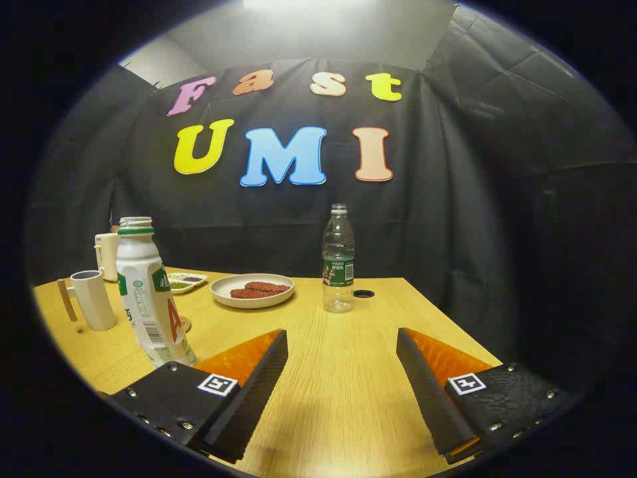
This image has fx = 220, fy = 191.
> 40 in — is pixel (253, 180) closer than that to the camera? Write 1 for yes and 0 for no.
1
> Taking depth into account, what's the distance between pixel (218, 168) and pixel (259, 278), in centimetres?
63.9
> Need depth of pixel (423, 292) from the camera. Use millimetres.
805
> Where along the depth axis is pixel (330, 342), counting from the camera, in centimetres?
27.7
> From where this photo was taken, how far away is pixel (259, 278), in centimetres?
56.7
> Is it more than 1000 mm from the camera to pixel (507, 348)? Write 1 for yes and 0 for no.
0
